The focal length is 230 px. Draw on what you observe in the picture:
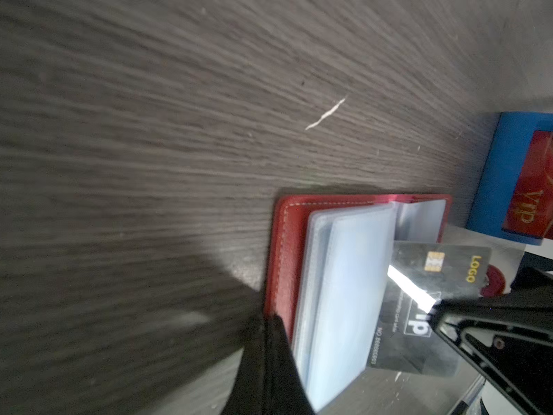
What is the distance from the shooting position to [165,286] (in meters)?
0.067

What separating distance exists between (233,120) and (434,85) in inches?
4.98

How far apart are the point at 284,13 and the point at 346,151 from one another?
2.09 inches

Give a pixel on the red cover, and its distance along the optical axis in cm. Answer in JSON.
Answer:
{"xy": [283, 251], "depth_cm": 8.9}

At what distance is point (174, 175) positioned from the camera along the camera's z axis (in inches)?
2.40

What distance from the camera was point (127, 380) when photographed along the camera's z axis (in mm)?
67

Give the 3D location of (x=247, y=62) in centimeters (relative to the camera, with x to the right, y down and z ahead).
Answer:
(-0.9, -3.9, 6.6)

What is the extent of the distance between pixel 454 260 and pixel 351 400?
0.116 meters

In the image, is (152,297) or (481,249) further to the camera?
(481,249)

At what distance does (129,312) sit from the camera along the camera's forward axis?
2.46 inches

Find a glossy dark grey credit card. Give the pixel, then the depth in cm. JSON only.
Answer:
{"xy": [434, 277], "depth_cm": 13.2}

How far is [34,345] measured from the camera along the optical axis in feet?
0.166

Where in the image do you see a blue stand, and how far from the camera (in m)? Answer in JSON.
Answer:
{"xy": [499, 180], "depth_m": 0.222}

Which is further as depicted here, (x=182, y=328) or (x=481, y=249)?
(x=481, y=249)

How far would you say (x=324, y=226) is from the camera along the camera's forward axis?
3.50 inches

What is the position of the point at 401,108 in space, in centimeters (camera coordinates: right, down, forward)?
(6.1, -4.6, 11.9)

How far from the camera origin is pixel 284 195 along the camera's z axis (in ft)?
0.286

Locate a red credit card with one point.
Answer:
(549, 190)

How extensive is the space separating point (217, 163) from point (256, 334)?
0.184ft

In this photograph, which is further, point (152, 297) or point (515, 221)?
point (515, 221)

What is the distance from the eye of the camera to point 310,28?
7.6 centimetres
